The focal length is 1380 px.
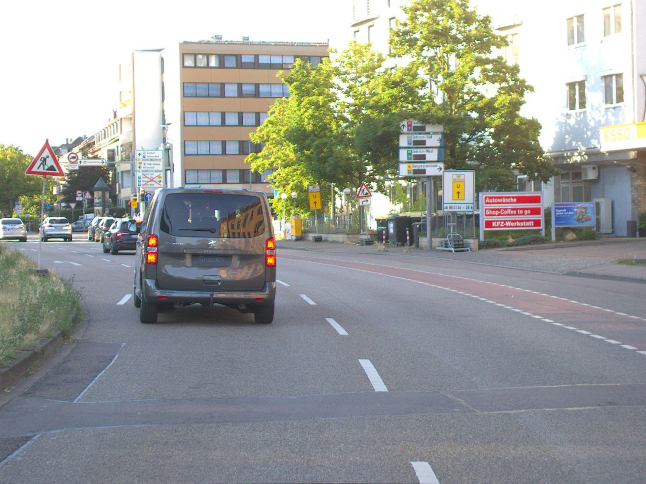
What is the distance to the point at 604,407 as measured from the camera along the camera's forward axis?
35.9 ft

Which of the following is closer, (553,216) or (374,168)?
(553,216)

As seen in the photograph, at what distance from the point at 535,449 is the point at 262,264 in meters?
9.63

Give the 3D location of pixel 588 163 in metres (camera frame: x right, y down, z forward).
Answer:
(11.28, -3.33, 58.83)

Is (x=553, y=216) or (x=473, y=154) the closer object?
(x=553, y=216)

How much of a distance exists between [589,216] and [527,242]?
3.78m

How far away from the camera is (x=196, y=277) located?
18.2m

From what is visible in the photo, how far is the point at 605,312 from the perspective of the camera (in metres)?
21.1

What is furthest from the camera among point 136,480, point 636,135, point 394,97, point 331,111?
point 331,111

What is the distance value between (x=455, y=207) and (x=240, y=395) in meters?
47.5

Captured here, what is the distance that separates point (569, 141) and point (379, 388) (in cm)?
4977

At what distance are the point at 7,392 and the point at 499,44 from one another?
47.2 m

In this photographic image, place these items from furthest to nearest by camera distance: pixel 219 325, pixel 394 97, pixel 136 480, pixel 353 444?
1. pixel 394 97
2. pixel 219 325
3. pixel 353 444
4. pixel 136 480

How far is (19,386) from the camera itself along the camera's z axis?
11.8 meters

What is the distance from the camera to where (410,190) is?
6664 centimetres

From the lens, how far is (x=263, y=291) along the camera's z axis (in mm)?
18215

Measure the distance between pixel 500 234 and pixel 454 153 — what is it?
11.6 feet

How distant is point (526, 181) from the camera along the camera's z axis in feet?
180

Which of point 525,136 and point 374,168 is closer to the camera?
point 525,136

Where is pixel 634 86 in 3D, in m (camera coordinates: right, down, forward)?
(12.90, -6.41, 57.38)

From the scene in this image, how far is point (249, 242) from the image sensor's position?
59.8 ft

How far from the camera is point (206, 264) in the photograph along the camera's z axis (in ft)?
59.3

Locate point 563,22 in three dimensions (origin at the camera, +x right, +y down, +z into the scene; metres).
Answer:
(10.51, -9.55, 60.39)
